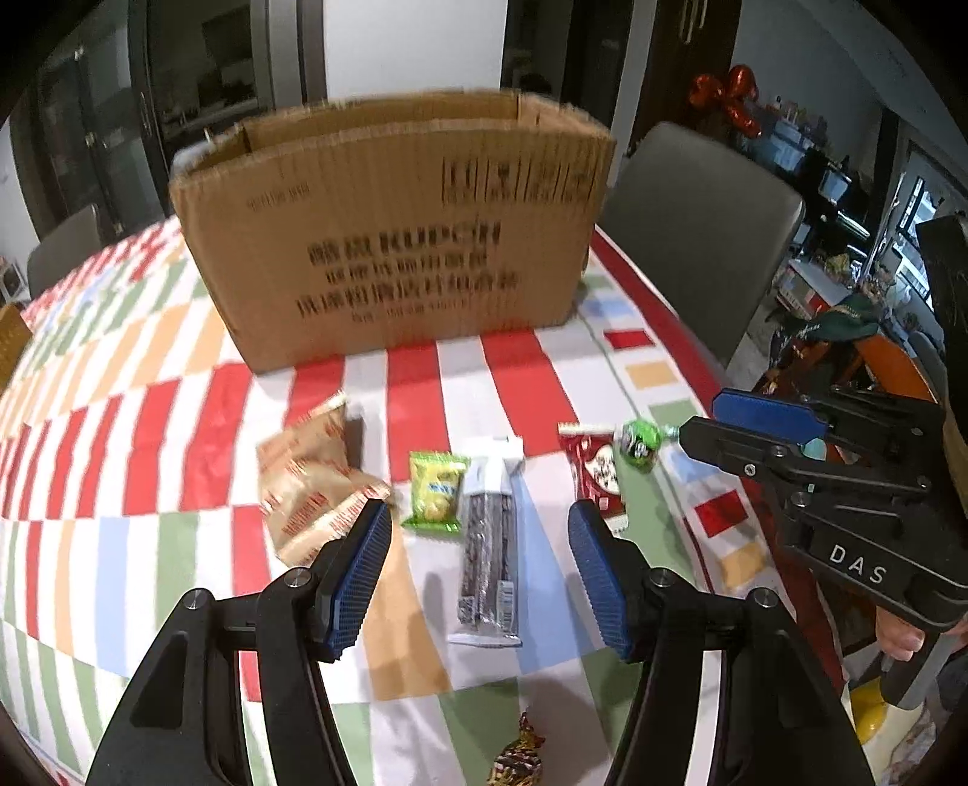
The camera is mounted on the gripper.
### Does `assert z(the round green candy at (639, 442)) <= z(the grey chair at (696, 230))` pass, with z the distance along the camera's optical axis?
yes

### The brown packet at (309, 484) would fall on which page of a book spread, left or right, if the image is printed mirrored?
right

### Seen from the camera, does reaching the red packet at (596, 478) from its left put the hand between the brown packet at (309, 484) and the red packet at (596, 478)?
yes

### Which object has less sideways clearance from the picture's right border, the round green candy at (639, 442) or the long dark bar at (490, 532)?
the round green candy

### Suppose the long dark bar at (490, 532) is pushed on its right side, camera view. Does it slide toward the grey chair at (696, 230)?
no

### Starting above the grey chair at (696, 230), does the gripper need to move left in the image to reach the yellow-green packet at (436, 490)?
yes

